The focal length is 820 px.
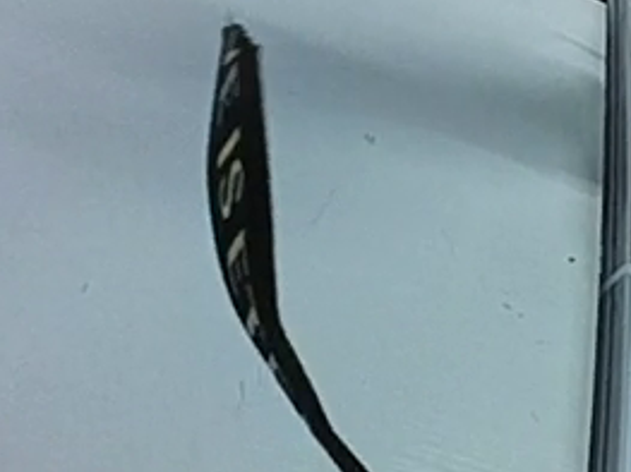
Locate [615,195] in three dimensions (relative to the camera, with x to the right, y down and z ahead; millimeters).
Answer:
(161, -23, 420)

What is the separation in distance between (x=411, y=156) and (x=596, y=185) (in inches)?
4.34

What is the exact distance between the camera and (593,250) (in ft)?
1.315

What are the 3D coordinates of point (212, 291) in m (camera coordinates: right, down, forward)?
(-0.042, 0.022, 0.330)

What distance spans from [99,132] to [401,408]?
0.180m

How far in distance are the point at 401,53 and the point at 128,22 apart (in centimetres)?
15.0

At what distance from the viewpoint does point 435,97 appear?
0.434 m

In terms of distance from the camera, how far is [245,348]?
0.319 metres

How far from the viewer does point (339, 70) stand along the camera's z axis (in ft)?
1.395

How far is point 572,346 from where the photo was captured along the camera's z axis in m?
0.361

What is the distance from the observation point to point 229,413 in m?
0.302

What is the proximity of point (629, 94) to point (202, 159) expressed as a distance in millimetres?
260

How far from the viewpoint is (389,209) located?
380 millimetres

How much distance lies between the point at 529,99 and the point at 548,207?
0.261ft

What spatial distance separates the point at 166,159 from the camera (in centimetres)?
36.2

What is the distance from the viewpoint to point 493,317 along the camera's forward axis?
0.360 m

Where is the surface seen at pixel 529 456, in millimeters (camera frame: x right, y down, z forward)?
(88, 92, 323)
